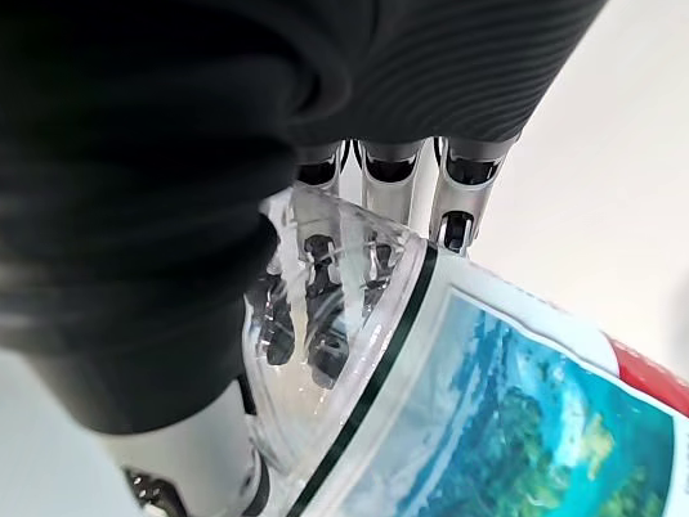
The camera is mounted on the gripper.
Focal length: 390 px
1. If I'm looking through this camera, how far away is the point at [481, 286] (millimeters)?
96
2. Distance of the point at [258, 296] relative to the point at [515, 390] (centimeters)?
6.3
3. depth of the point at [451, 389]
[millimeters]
85
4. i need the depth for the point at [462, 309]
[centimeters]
9.1
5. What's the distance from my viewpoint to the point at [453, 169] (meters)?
0.122
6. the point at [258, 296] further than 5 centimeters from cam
yes
